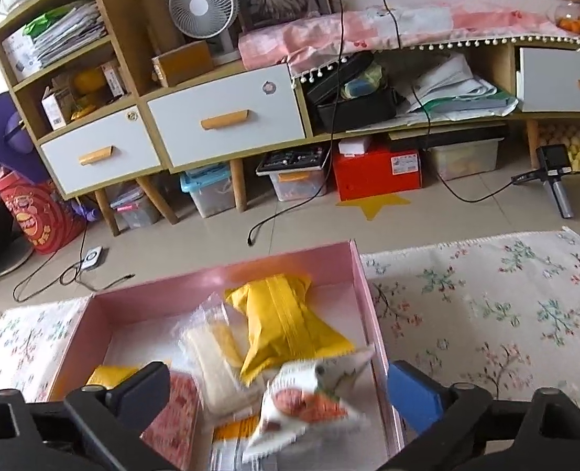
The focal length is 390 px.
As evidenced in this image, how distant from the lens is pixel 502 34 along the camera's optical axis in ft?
2.47

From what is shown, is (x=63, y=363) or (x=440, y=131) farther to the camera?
(x=440, y=131)

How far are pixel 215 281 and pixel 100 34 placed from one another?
831 mm

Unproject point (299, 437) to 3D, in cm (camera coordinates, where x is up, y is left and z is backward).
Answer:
(-11.1, -0.6, -19.6)

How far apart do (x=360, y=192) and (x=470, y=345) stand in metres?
0.81

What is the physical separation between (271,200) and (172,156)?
320mm

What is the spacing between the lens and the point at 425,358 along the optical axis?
0.26 m

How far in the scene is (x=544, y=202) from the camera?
0.86 m

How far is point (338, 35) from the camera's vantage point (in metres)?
0.83

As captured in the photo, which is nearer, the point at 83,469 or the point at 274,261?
the point at 83,469

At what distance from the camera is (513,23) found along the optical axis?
0.75 meters

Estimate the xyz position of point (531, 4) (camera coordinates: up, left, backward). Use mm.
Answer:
(750, -755, -895)

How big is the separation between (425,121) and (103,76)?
3.024 feet

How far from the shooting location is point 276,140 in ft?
3.20

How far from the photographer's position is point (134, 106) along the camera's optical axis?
925mm

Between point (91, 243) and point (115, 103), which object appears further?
point (91, 243)

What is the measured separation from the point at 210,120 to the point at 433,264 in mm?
752

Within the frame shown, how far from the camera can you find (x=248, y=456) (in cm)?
20.1

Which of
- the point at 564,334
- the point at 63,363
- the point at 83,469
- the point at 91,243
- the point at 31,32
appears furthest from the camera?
the point at 91,243

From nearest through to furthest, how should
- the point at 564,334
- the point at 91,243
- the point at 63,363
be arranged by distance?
the point at 564,334 → the point at 63,363 → the point at 91,243

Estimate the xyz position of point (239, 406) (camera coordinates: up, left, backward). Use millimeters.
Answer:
(-115, 34, -244)

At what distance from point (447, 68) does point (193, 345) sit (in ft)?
3.01

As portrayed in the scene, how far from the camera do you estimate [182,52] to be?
86.9 cm
